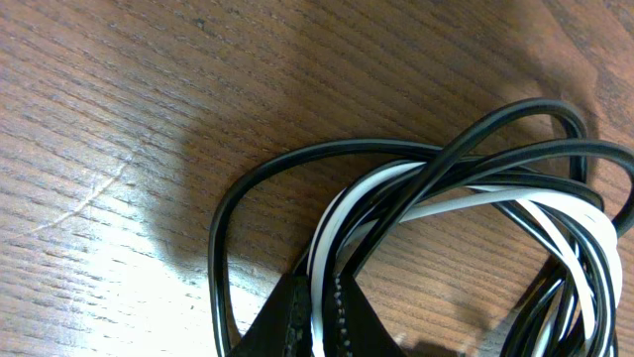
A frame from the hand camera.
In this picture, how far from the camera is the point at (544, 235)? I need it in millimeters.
109 mm.

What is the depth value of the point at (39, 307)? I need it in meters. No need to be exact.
0.09 m.

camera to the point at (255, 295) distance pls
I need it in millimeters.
102 mm.

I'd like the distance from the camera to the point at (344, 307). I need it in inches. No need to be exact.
3 in.

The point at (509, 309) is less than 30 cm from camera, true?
Yes.

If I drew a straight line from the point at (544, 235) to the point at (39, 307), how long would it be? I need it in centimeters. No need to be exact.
16 cm.

